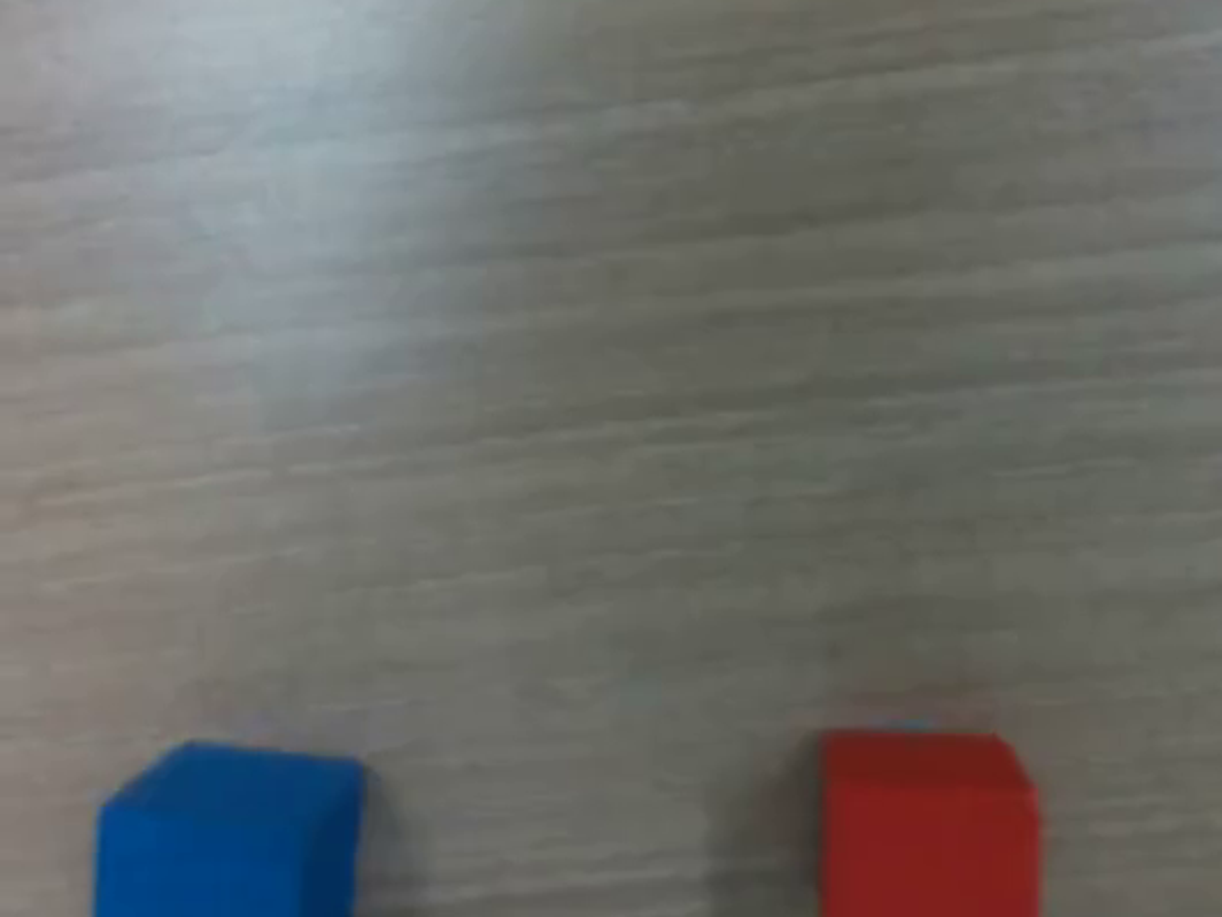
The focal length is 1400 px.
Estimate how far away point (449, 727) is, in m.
0.20
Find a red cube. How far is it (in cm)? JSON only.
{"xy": [931, 817], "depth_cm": 16.9}
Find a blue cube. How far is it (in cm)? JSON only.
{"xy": [226, 851], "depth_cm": 17.1}
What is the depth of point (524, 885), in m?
0.20
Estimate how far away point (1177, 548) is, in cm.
19.1
